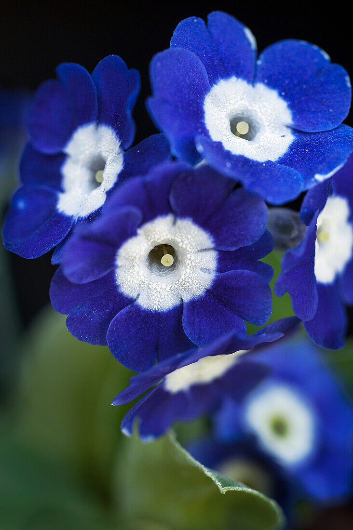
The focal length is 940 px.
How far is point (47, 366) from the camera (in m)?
0.162
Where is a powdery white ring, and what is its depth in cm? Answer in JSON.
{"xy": [167, 278], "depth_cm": 11.0}
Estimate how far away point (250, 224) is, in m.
0.102
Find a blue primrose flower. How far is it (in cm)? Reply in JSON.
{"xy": [167, 265], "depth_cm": 10.9}
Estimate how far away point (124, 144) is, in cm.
10.5
